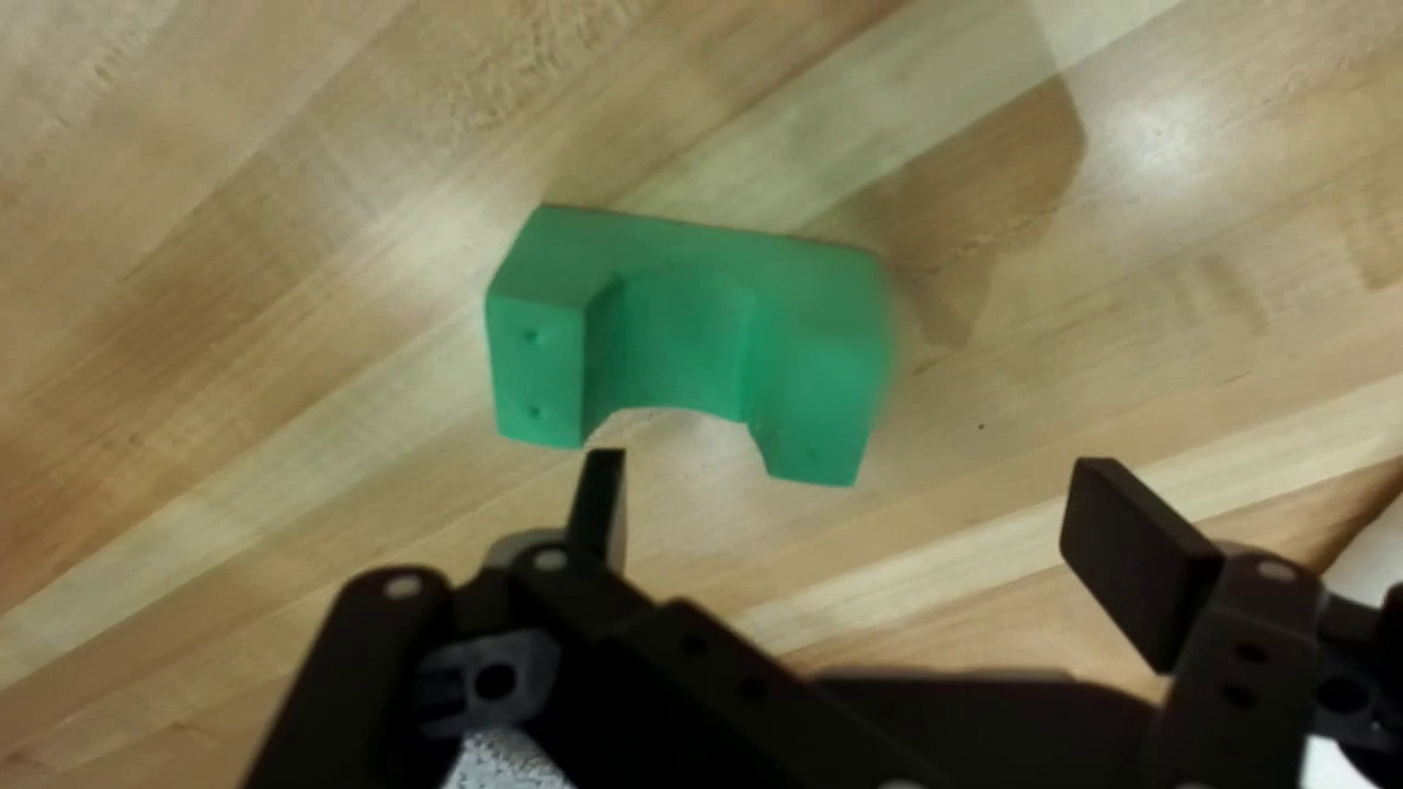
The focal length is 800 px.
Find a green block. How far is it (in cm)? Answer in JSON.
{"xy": [691, 334], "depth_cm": 16.5}
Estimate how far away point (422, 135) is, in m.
0.169
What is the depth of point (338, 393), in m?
0.217
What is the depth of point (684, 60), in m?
0.155
